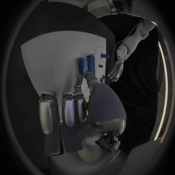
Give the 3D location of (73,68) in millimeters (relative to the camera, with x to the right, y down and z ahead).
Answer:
(-38, -44, 138)

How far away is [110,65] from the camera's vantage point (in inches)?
18.30

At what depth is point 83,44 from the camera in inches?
5.60

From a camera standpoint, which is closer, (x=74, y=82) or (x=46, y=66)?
(x=46, y=66)

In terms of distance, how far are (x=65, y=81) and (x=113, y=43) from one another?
0.631 m

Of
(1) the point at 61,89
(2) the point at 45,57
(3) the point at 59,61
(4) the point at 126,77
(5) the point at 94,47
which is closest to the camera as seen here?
(2) the point at 45,57

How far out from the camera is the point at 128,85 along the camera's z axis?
0.743 metres

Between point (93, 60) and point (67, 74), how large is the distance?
0.093 metres

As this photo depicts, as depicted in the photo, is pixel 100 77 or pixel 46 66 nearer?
pixel 46 66

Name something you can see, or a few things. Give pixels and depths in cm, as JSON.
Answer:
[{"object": "small block", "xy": [80, 65], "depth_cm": 12.8}]

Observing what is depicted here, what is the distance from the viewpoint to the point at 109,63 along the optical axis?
42.2 cm

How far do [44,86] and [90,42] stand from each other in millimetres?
194

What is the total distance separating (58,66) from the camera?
10.4 centimetres

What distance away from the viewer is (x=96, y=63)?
0.723ft

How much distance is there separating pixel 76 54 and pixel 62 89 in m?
0.089

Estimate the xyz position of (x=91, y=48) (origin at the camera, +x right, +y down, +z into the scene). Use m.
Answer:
(0.020, -0.125, 0.175)

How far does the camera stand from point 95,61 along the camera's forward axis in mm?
212

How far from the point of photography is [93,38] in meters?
0.169
